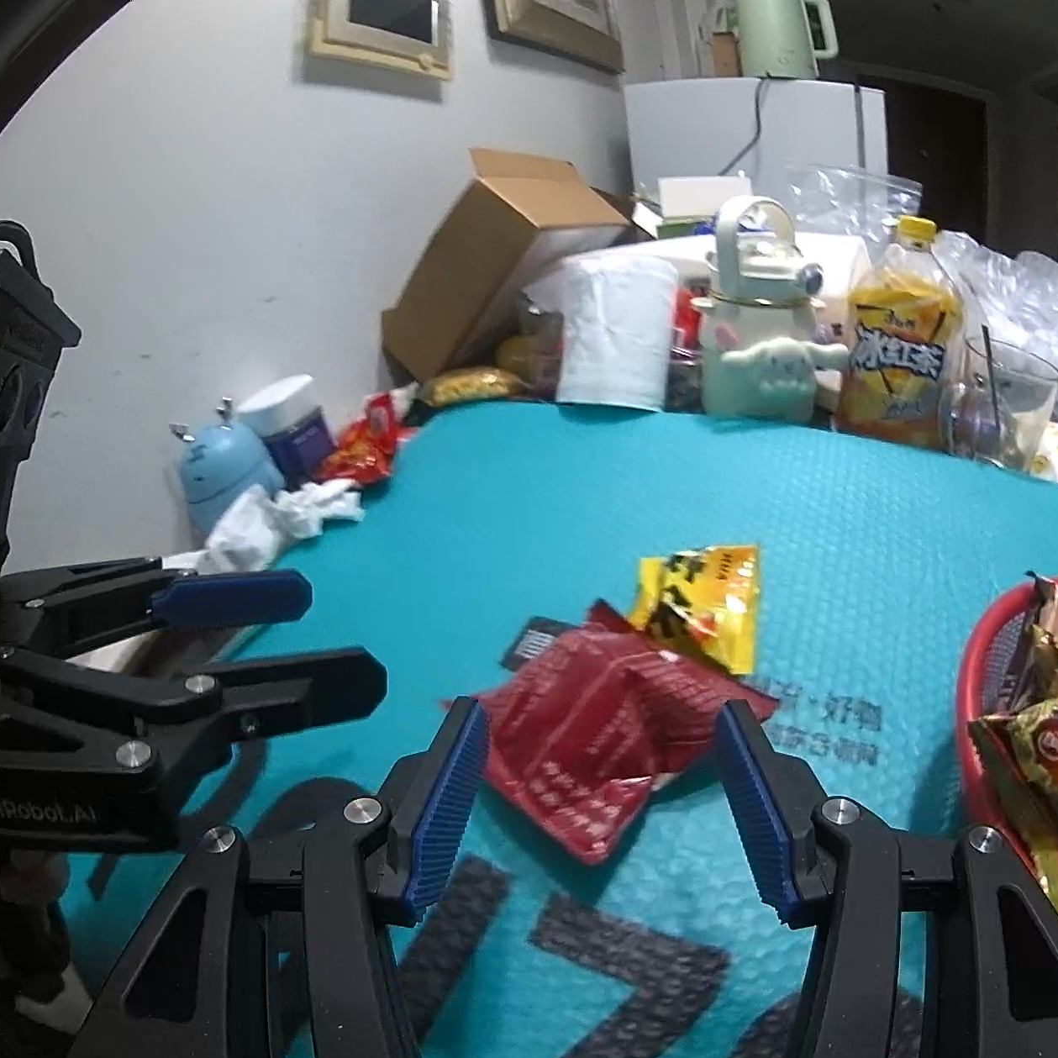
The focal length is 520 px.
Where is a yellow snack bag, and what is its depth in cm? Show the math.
Position in the image: (694, 597)
Opposite edges: (636, 601), (756, 611)
Size in the image = √((756 − 636)² + (611 − 601)²) = 120 px
Actual size ≈ 5.8 cm
Depth = focal length × actual size / size in the image = 520 × 5.8 / 120 = 25.1 cm
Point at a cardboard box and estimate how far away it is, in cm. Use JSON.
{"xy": [526, 214], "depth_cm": 37.7}
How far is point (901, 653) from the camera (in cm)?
22.7
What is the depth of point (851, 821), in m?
0.072
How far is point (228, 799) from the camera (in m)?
0.196
